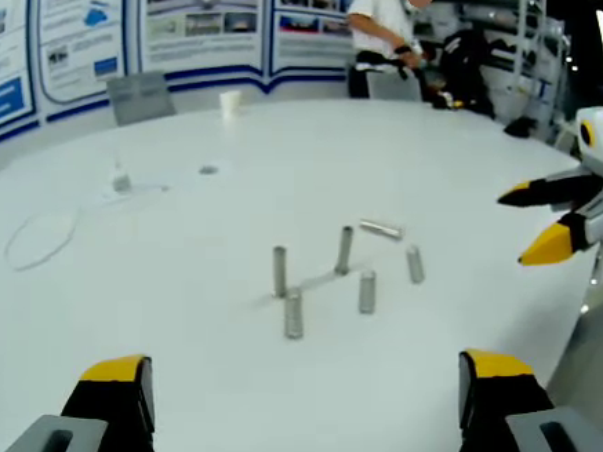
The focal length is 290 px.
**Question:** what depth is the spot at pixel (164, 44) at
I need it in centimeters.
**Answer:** Approximately 162.3 cm

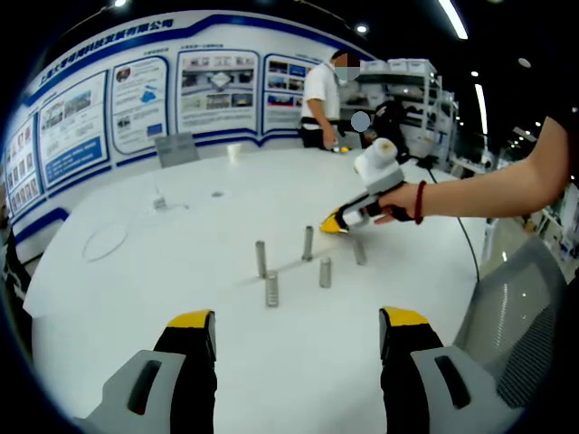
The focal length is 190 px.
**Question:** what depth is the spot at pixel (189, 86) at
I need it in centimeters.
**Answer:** Approximately 143.4 cm

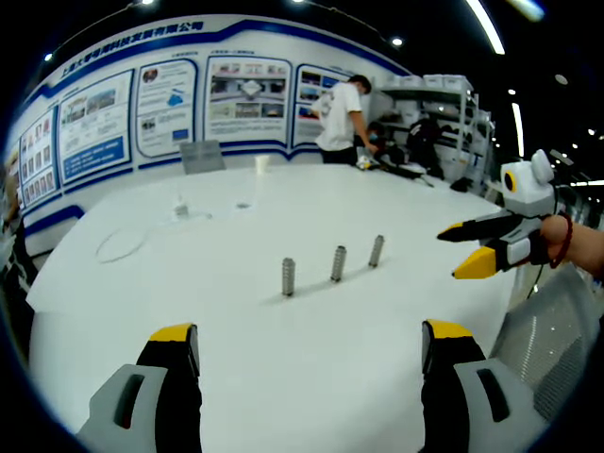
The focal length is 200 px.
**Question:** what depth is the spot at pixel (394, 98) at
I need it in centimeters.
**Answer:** Approximately 247.0 cm

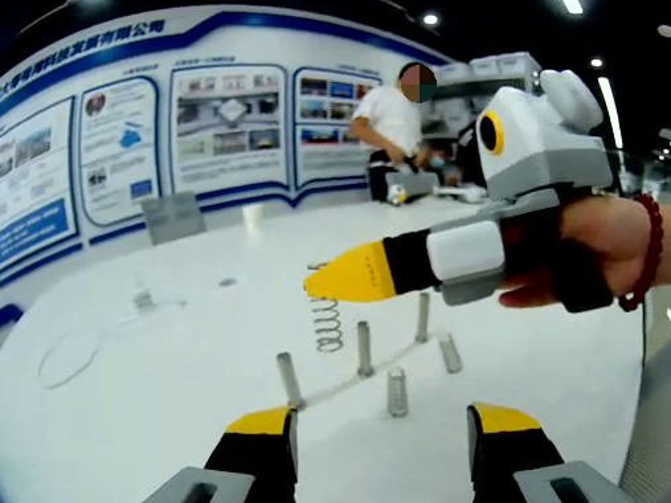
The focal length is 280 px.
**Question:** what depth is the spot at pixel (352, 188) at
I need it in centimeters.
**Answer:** Approximately 271.2 cm

